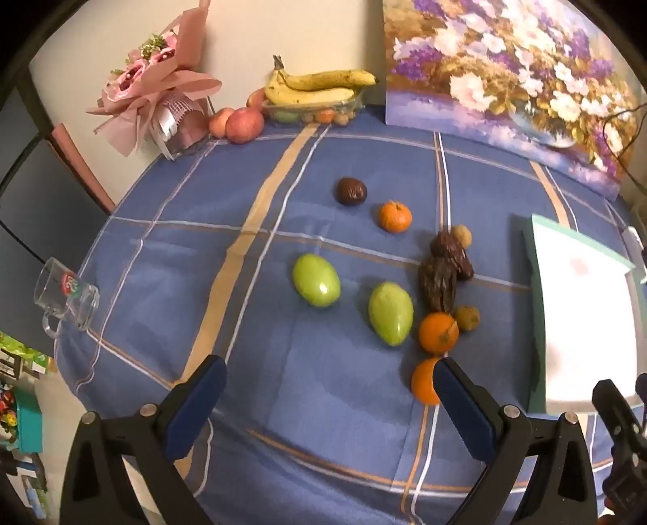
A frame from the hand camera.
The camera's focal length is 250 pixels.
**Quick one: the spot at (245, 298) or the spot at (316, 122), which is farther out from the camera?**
The spot at (316, 122)

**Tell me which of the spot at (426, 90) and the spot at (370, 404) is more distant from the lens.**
The spot at (426, 90)

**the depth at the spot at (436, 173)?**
11.8 inches

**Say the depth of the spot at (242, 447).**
7.0 inches

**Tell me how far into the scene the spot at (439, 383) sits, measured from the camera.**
3.8 inches

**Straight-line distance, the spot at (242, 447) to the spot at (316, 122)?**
20.0 inches

